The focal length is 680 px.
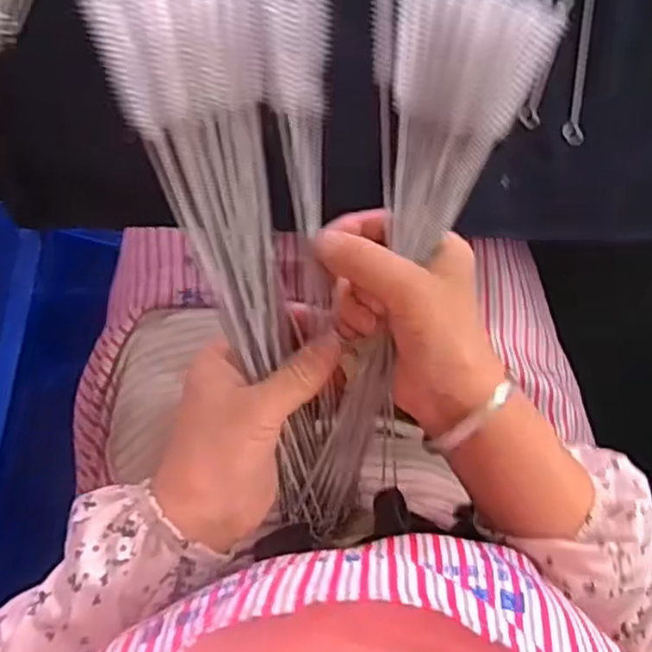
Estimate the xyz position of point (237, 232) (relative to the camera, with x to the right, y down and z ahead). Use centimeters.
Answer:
(-4.2, -4.8, 34.3)

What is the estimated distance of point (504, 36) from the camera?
0.289m

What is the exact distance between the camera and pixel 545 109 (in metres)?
0.402

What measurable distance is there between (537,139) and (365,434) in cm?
20.5

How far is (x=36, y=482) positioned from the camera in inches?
26.81

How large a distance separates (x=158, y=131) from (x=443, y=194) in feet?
0.450

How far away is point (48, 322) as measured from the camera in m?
0.668

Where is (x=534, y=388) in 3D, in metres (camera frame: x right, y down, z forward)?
(0.148, 0.042, 0.481)

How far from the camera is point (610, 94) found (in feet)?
1.299

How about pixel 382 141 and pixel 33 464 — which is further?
pixel 33 464

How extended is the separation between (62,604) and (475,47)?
313 millimetres

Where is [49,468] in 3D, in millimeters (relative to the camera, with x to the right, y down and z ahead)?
(-243, 120, 690)

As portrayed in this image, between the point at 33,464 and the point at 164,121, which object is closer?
the point at 164,121

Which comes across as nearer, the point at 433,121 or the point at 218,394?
the point at 433,121

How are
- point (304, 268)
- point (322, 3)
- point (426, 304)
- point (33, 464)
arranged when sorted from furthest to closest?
point (33, 464) → point (304, 268) → point (426, 304) → point (322, 3)

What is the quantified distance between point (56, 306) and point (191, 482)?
389 millimetres

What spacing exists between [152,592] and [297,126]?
0.727 ft

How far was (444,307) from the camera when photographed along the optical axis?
1.077 feet

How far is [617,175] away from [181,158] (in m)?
0.262

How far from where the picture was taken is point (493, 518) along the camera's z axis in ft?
1.198

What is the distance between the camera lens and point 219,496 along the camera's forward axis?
350 mm

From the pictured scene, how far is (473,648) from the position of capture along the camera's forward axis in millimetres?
240

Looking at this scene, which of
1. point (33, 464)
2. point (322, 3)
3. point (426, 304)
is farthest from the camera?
point (33, 464)
